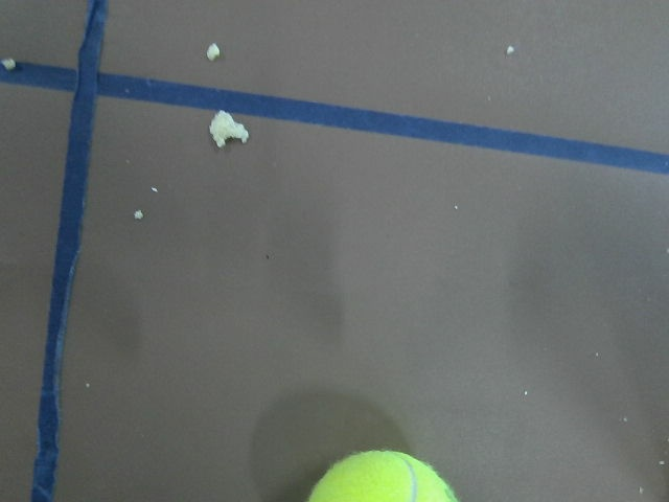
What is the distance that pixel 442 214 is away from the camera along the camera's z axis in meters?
0.225

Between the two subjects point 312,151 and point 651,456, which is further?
point 651,456

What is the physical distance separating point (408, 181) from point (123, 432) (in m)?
0.170

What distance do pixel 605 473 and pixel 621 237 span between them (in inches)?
4.56

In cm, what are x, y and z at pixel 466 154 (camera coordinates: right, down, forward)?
(6.1, -4.6, 22.5)

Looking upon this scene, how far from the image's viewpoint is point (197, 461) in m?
0.218

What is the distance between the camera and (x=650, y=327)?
0.779ft

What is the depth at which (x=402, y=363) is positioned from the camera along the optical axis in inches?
8.89

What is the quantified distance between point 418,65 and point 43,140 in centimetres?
16.8

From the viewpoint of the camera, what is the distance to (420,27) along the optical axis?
0.726ft

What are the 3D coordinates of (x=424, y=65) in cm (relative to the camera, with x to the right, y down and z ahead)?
(4.1, -8.6, 22.2)

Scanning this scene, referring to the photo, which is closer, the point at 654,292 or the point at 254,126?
the point at 254,126

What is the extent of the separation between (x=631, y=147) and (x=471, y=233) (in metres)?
0.090

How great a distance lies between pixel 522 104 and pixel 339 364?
0.486 ft

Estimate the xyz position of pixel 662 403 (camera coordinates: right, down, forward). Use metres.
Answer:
(0.163, 0.074, 0.239)

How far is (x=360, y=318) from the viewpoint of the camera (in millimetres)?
223

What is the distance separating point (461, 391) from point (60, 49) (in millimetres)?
235

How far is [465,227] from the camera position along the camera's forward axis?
226 millimetres

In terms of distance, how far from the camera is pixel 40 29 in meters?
0.205

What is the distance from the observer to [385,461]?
0.196 meters
